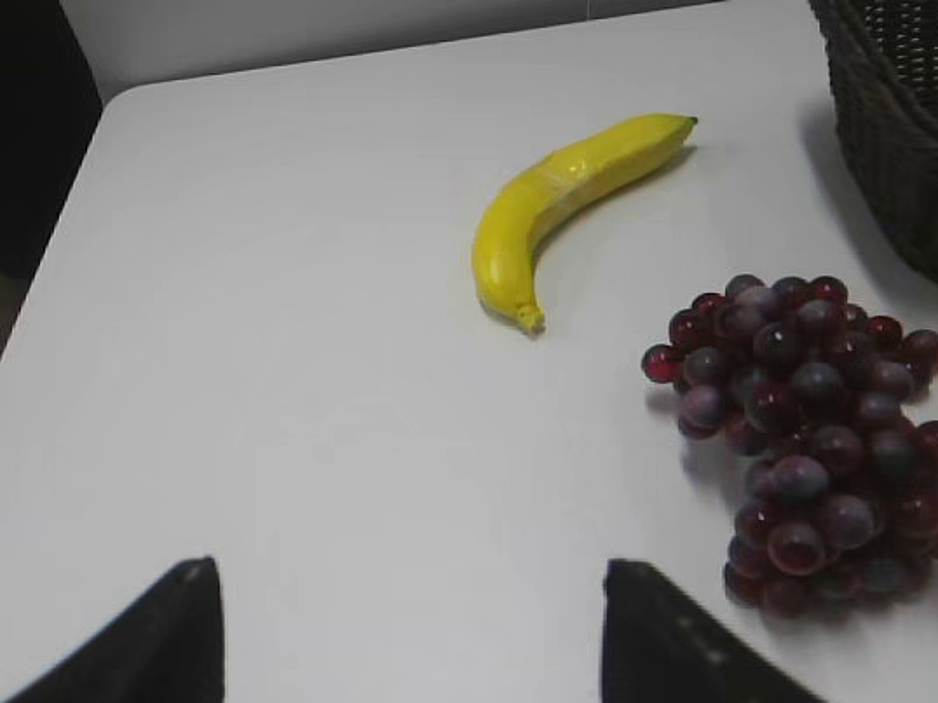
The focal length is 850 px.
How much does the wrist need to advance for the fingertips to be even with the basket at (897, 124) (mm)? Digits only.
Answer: 286
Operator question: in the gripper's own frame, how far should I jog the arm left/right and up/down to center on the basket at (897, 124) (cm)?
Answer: 21.0 right, then 5.1 up
